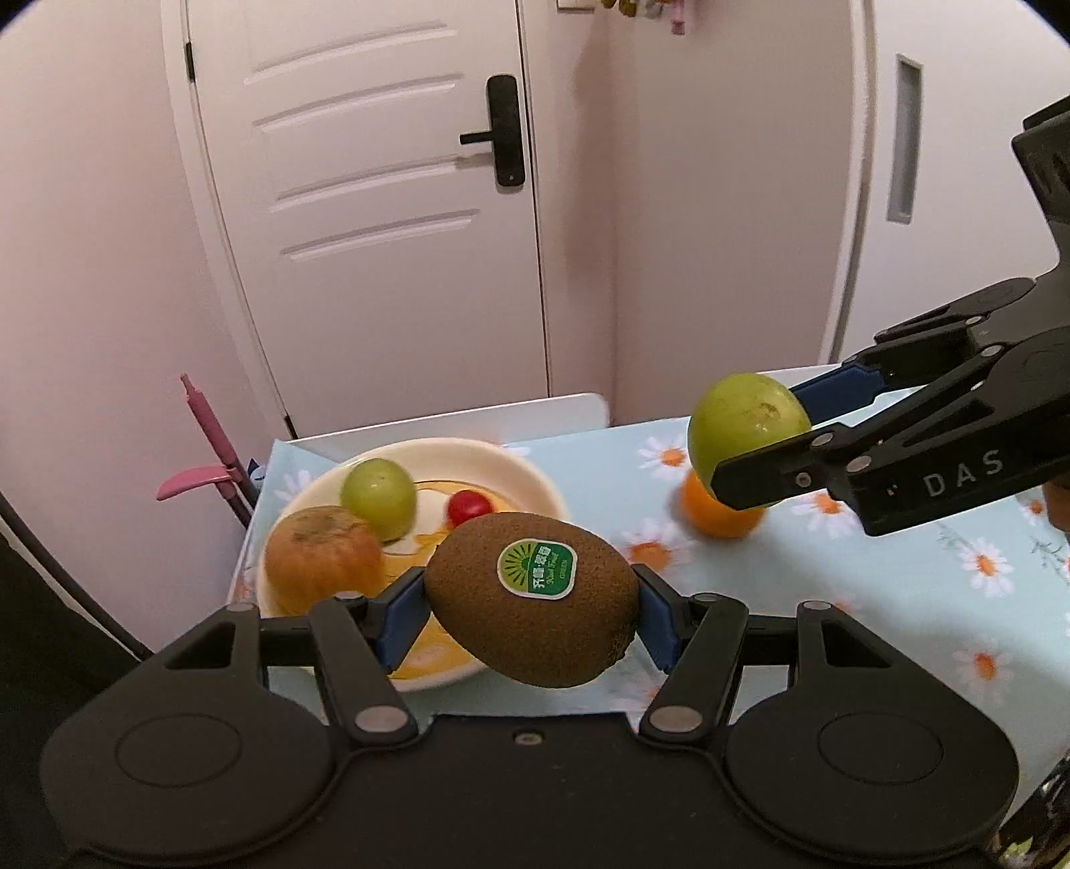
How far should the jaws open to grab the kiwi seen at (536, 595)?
Somewhere near 5.8 centimeters.
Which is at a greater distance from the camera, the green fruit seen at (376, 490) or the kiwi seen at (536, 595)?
The green fruit is farther.
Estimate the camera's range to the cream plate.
I'd estimate 36.7 centimeters.
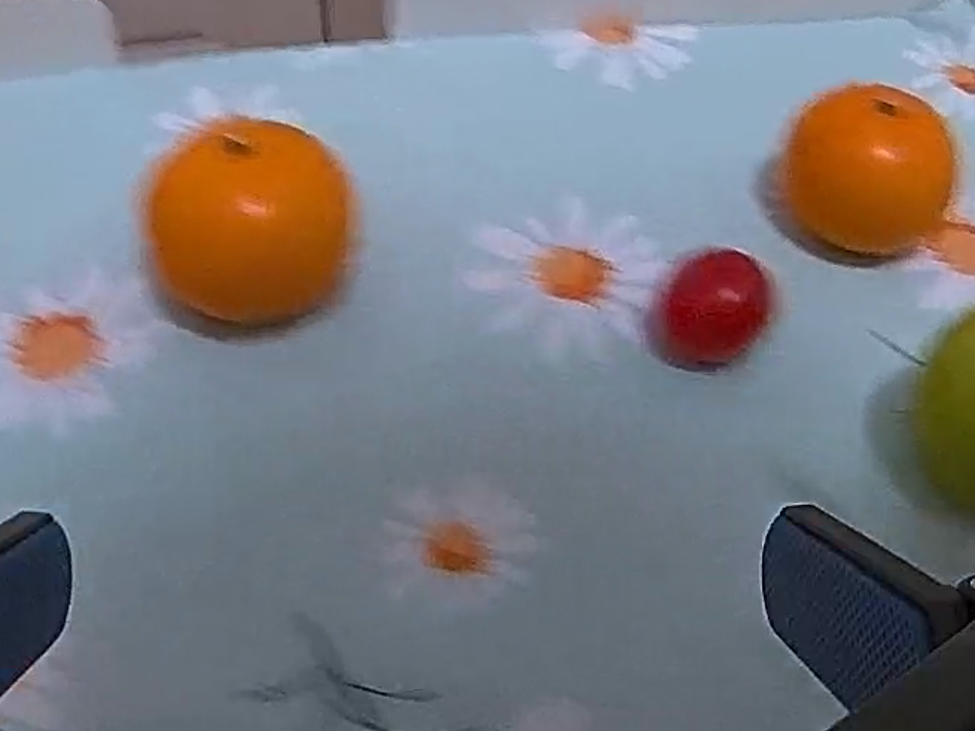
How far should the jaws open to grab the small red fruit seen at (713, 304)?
Somewhere near 3.2 centimeters.
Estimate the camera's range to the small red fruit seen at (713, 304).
I'd estimate 28.9 centimeters.
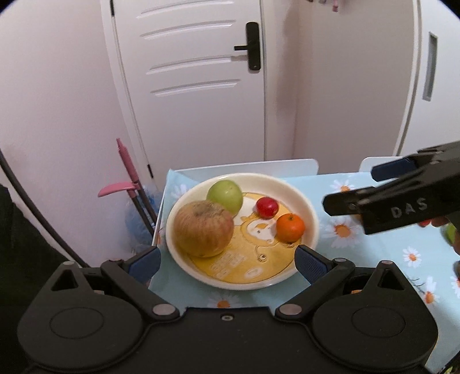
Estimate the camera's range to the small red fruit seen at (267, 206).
I'd estimate 29.8 centimeters.
